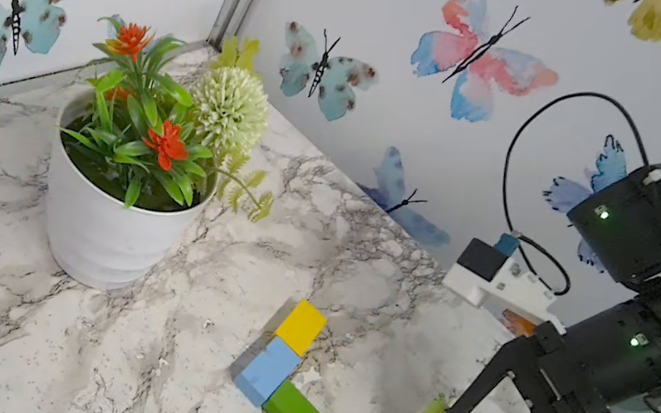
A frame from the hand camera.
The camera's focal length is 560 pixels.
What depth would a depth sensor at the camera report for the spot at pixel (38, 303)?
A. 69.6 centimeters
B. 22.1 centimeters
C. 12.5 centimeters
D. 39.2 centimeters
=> D
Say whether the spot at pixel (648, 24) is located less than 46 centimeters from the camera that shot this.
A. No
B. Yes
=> A
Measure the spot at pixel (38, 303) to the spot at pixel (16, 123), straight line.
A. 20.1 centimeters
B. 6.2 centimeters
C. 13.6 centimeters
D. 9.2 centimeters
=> A
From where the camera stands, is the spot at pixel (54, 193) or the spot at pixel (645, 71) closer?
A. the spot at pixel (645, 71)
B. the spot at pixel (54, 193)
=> B
